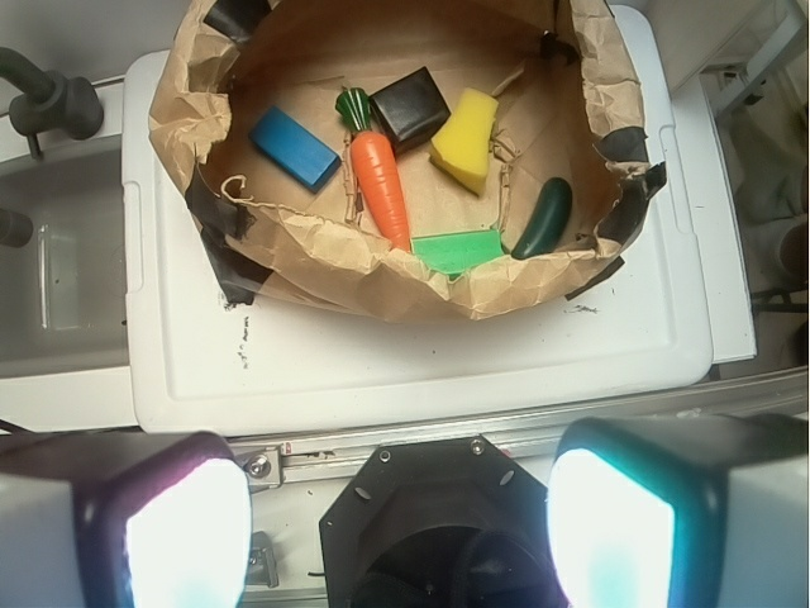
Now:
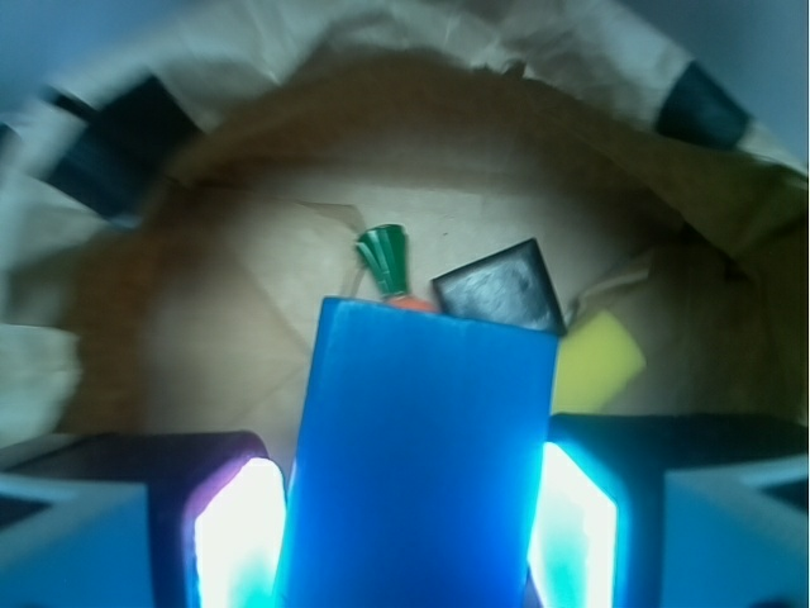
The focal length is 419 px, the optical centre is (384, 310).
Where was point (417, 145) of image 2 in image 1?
[373, 33]
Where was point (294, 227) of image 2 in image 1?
[308, 99]
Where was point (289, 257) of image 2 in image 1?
[309, 117]
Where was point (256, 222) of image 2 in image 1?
[284, 101]
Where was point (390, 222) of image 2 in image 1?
[367, 84]
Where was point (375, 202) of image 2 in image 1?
[354, 75]
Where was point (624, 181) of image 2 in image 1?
[501, 32]
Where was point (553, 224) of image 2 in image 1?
[465, 66]
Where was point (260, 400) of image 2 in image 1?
[309, 207]
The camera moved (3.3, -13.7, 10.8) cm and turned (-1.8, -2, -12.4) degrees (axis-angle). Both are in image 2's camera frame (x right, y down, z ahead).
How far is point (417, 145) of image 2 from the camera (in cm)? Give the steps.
Match in image 1: (373, 33)
Lens distortion: too large to triangulate
Depth by eye ≈ 18.7 cm
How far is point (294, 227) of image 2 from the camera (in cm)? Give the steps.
Match in image 1: (308, 99)
Lens distortion: small
With the camera's turn undone = (308, 99) rotated by (1.8, 2, 12.4) degrees = (371, 73)
Disparity in y = 73 - 227 = -154 px
Pixels from centre = 73 - 310 = -237 px
Depth = (focal length × move down - pixels from centre × move ahead) / disparity = (419 × (-13.7) - (-237) × 10.8) / (-154) = (-5740.3 - (-2559.6)) / (-154) = -3180.7 / (-154) = 20.7 cm
